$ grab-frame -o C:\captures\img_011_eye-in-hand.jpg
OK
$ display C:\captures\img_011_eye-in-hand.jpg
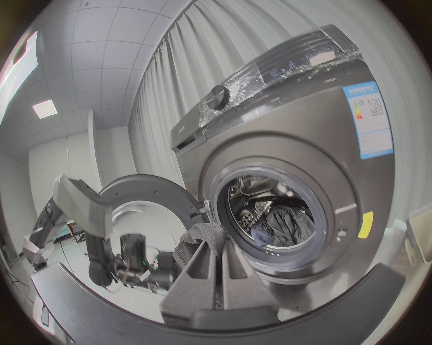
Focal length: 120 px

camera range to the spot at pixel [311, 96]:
0.130 m
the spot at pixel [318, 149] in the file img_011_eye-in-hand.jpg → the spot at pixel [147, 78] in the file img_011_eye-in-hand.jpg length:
2.977 m
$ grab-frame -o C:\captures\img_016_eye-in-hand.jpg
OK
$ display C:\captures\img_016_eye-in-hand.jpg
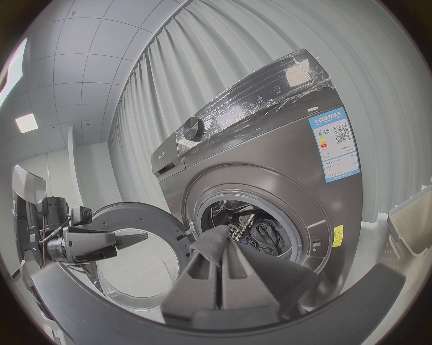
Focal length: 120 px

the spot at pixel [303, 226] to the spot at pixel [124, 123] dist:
2.927 m
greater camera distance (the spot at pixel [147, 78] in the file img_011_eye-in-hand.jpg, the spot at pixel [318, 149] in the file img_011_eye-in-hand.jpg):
The spot at pixel [147, 78] in the file img_011_eye-in-hand.jpg
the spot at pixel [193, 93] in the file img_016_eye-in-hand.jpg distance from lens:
0.884 m
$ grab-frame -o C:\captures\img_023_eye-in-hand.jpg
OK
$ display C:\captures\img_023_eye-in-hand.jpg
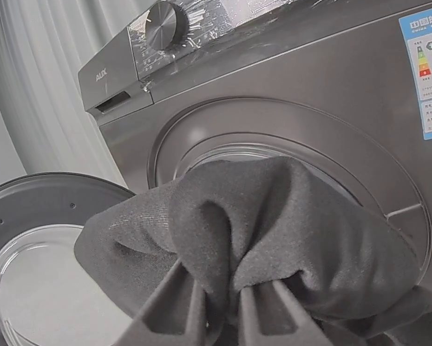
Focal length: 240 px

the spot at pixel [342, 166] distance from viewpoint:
0.249 m
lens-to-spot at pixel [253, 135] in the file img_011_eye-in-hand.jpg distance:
0.228 m
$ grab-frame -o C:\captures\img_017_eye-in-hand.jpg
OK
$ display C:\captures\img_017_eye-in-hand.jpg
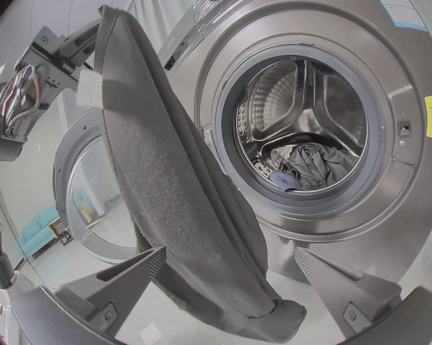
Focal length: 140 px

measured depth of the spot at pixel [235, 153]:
0.359 m
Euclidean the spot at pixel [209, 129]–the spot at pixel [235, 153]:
0.092 m
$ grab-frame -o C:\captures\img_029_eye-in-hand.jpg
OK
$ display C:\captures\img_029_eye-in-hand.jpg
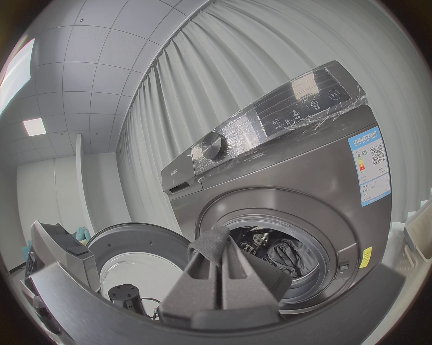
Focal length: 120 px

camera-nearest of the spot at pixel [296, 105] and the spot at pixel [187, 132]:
The spot at pixel [296, 105]
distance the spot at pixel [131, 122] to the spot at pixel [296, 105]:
3.027 m
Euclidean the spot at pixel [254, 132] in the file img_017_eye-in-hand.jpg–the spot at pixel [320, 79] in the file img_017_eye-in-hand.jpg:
0.337 m
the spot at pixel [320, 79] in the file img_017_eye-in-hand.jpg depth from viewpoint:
0.314 m
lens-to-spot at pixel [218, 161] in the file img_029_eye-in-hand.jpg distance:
0.251 m
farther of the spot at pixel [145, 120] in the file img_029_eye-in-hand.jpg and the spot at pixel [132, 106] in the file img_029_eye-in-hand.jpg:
The spot at pixel [132, 106] in the file img_029_eye-in-hand.jpg
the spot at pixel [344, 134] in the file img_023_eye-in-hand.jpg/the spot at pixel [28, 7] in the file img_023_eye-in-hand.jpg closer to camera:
The spot at pixel [344, 134] in the file img_023_eye-in-hand.jpg
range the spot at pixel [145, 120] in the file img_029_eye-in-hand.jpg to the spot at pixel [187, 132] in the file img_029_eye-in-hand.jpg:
1.110 m
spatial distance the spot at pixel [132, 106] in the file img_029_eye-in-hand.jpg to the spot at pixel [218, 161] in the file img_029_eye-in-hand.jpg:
3.089 m
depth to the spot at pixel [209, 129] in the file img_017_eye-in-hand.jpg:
0.346 m
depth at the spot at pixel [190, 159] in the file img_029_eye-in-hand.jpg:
0.316 m
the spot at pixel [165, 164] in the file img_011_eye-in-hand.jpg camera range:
1.710 m
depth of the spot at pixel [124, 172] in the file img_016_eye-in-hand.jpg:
2.326 m
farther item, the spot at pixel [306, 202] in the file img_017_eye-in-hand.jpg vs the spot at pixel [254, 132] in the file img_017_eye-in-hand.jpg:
The spot at pixel [254, 132] in the file img_017_eye-in-hand.jpg
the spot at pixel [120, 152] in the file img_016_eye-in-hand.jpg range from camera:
2.321 m
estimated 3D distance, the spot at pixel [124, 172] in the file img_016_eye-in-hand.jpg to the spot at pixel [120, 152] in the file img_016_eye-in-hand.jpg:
0.517 m
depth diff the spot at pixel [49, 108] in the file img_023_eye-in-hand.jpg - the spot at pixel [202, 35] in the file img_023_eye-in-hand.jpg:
1.491 m
